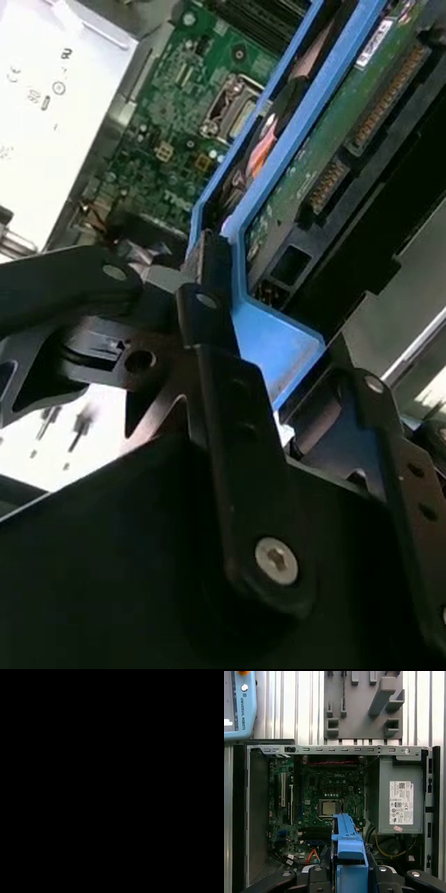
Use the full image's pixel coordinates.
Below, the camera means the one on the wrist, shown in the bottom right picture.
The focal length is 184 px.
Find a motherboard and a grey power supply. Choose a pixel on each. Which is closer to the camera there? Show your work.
Motherboard: at (326, 796), depth ≈ 46.9 cm
Grey power supply: at (400, 801), depth ≈ 32.7 cm
Depths: 32.7 < 46.9
Answer: grey power supply
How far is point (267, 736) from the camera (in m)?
0.49
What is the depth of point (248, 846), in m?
0.32
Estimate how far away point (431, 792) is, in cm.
31.6
